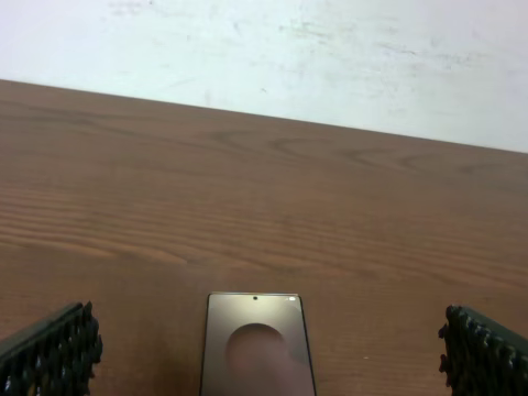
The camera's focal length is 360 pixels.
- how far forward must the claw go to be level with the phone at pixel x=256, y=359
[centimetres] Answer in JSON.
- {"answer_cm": 11.0}
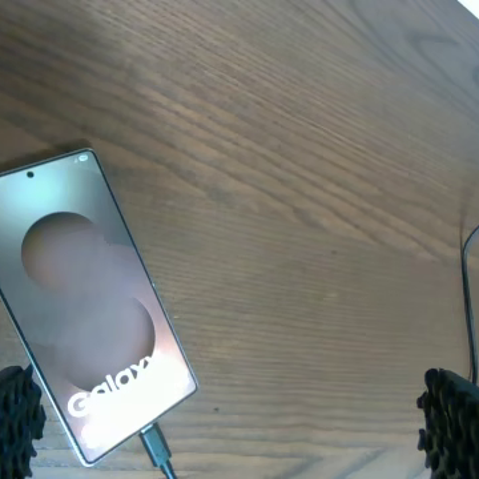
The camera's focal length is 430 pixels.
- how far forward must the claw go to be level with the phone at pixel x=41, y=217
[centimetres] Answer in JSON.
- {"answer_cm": 14.5}
